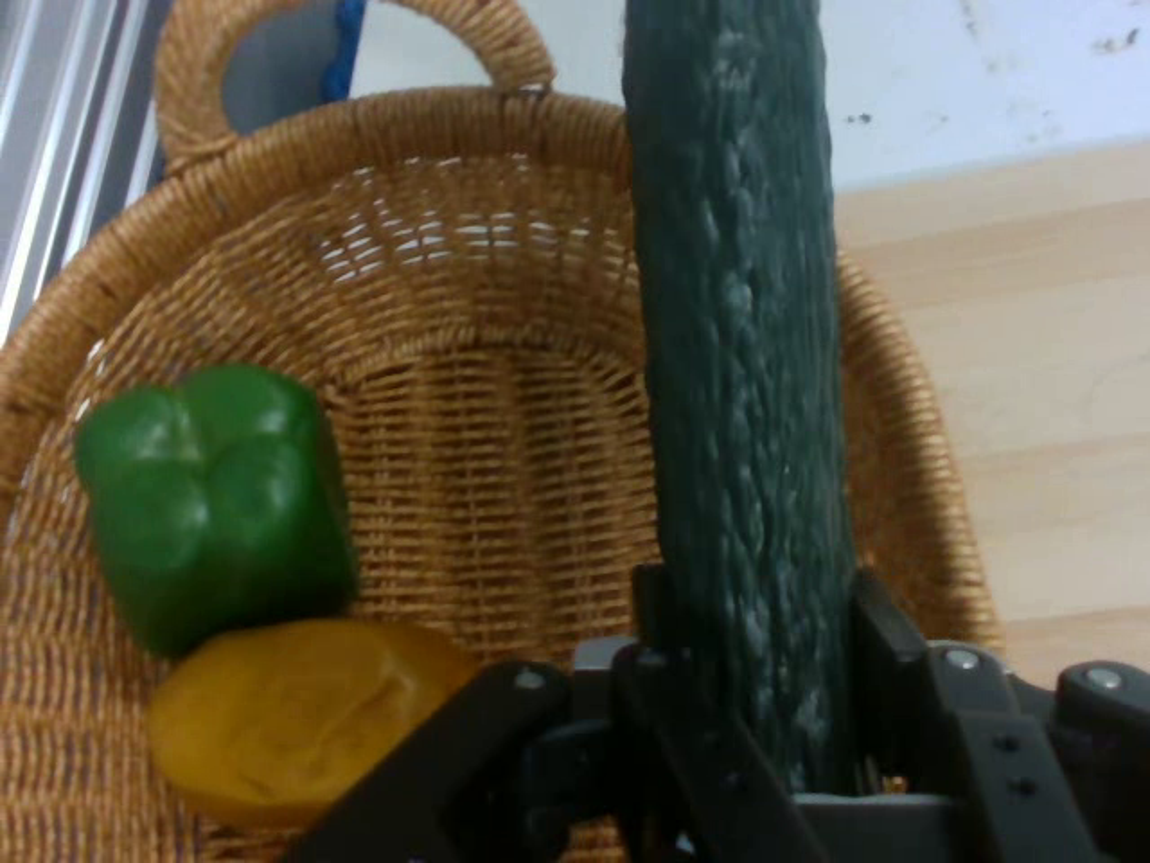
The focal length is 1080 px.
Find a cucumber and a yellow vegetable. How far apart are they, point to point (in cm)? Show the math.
Cucumber: pixel (741, 394), depth ≈ 14.6 cm
Yellow vegetable: pixel (295, 716), depth ≈ 26.6 cm
Difference in the image plane ≈ 11.7 cm
Depth difference = 26.6 − 14.6 = 12.0 cm
Distance = √(difference in the image plane² + depth difference²) = √(11.7² + 12.0²) = 16.8 cm
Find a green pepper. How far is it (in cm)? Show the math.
Pixel: (214, 500)
Opposite edges: (184, 380), (250, 626)
Size in pixels = √((250 − 184)² + (626 − 380)²) = 255 px
Physical size ≈ 6.6 cm
Distance from the camera = focal length × physical size / size in pixels = 1080 × 6.6 / 255 = 28.0 cm
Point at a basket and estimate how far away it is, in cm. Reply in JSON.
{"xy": [450, 200], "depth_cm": 32.3}
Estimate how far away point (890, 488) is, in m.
0.258
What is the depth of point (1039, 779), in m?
0.101
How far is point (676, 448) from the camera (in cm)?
15.0
